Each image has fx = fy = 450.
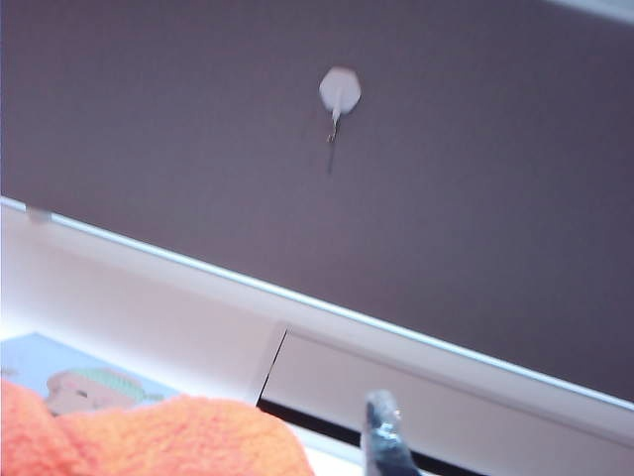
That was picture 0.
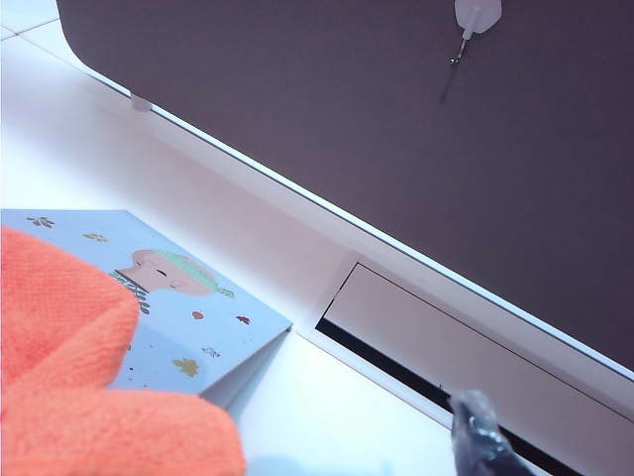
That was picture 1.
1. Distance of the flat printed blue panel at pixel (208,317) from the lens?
32.6 cm
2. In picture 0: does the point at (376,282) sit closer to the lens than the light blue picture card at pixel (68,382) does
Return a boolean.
false
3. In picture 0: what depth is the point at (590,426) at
45.9 cm
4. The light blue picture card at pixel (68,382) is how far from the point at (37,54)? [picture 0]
27.3 cm
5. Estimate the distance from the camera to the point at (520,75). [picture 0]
30.3 cm
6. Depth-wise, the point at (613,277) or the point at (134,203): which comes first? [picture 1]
the point at (613,277)
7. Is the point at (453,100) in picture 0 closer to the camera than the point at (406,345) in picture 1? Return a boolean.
true
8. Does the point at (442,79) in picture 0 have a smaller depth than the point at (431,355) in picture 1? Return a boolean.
true
